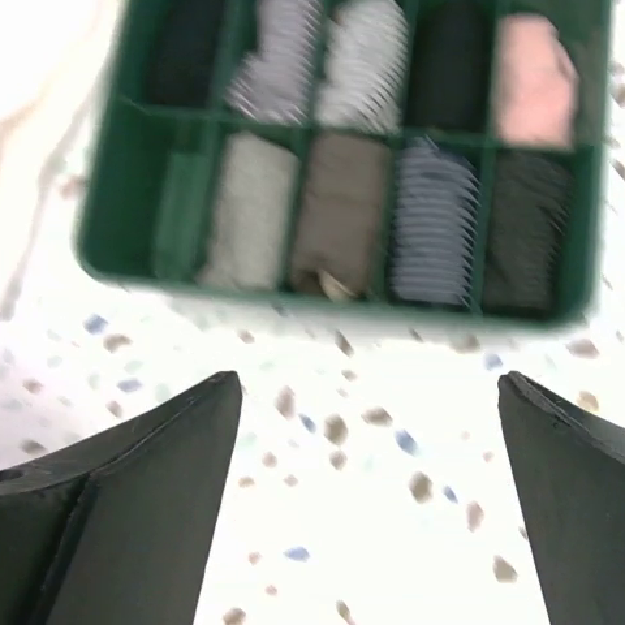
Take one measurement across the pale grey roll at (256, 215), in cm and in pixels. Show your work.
Physical size ~ 5.0 cm
Edge pixels: (216, 206), (287, 222)
Size in the image = sqrt((287 - 216)**2 + (222 - 206)**2) = 73 px
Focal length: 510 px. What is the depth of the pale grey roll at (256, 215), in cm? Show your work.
Distance = focal length * physical size / size in the image = 510 * 5.0 / 73 = 34.9 cm
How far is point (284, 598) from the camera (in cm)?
34.9
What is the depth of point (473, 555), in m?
0.347
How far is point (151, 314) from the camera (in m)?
0.379
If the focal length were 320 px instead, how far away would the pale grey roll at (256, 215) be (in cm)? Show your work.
Distance = focal length * physical size / size in the image = 320 * 5.0 / 73 = 21.9 cm
